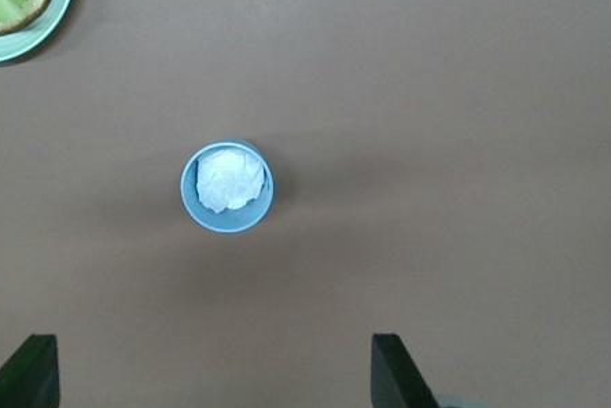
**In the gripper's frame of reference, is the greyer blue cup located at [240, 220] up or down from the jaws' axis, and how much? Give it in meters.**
Down: 0.037 meters

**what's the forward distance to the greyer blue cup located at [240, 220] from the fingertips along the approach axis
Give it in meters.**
0.330 meters

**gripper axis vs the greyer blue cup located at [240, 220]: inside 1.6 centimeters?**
No

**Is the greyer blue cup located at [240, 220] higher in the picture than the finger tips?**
Yes

